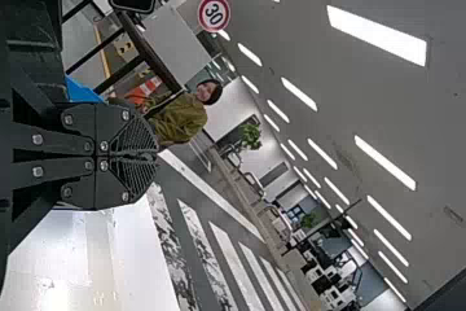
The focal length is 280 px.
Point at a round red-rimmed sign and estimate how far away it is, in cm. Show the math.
Location: (215, 14)
Opposite edges: (198, 16), (229, 16)
Span in pixels = 229 - 198 = 31 px
Real span ≈ 41.0 cm
Distance = focal length * real span / span in pixels = 280 * 41.0 / 31 = 370.3 cm
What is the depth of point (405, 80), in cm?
285.4
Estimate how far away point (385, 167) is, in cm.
469.4
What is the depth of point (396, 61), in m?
2.79
